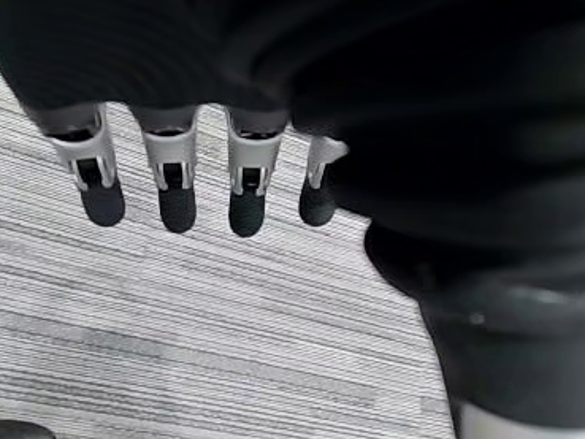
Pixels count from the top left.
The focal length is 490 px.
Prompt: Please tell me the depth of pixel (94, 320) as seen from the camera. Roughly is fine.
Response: From the viewpoint of this photo, pixel (94, 320) is 22 inches away.

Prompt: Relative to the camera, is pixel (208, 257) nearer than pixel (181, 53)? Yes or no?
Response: no

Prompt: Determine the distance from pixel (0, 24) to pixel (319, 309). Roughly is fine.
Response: A string stretched from pixel (0, 24) to pixel (319, 309) would measure 26 inches.

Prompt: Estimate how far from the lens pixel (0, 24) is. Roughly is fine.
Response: Relative to the camera, pixel (0, 24) sits at a depth of 3 inches.

